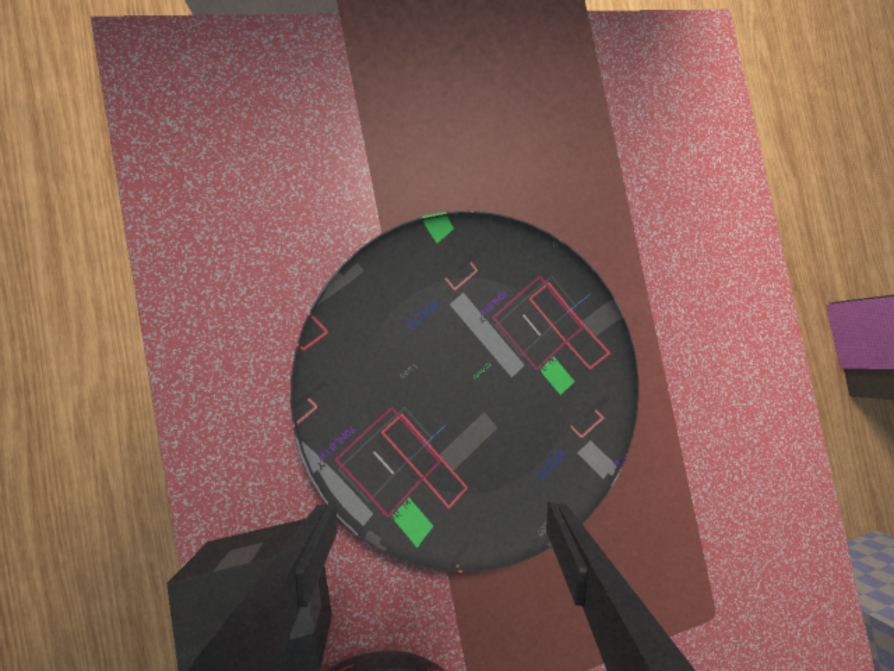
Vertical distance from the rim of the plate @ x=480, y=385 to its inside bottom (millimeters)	19
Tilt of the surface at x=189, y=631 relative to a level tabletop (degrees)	0
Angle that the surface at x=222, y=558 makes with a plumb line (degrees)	0
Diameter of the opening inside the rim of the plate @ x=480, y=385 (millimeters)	247
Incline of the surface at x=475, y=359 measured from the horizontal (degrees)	0
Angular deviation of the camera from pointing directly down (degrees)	10
